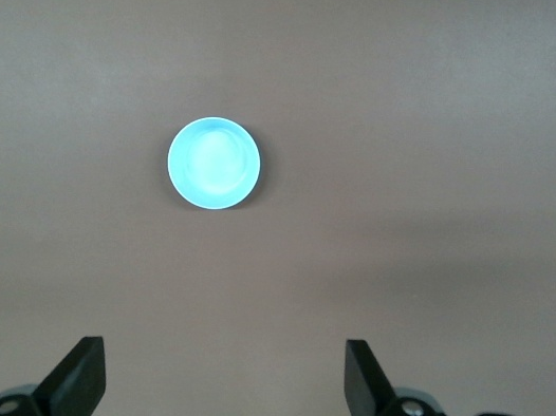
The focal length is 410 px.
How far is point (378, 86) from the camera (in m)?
0.56
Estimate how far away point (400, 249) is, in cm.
58.8
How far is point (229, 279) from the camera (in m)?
0.60
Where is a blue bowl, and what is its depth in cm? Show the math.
Pixel: (215, 159)
Edges: (168, 163), (259, 163)
Size in the image = 259 - 168 = 91 px
True size ~ 12.2 cm
Depth = focal length * true size / size in the image = 410 * 12.2 / 91 = 55.0 cm
